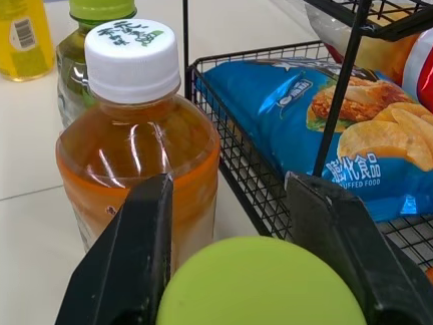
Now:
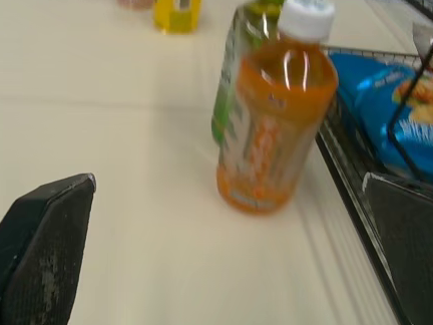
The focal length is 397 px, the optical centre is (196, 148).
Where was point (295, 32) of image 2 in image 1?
[117, 93]
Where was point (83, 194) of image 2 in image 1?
on the gripper
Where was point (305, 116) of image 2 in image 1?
[181, 218]
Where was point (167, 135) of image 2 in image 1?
[23, 242]
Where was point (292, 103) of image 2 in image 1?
hidden
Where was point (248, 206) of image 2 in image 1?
out of view
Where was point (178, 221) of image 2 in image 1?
out of view
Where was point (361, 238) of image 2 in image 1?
hidden
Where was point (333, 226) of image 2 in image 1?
hidden
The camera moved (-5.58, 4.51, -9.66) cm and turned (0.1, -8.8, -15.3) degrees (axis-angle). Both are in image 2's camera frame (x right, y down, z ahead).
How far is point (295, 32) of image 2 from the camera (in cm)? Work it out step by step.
In image 1: (117, 93)
Lens distortion: small
Without the rotation = (117, 93) rotated by (-0.1, 8.8, 15.3) degrees = (195, 84)
Shift in x = 195 − 295 = -100 px
Pixels from centre = 195 − 196 = -1 px
Depth = (focal length × move right − pixels from centre × move ahead) ÷ shift = (397 × (-5.58) − (-1) × (-9.66)) ÷ (-100) = (-2215.26 − 9.66) ÷ (-100) = -2224.92 ÷ (-100) = 22.2 cm
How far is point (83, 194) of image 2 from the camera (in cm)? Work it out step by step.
In image 1: it moves with the camera, so can't triangulate
Depth ≈ 9.3 cm
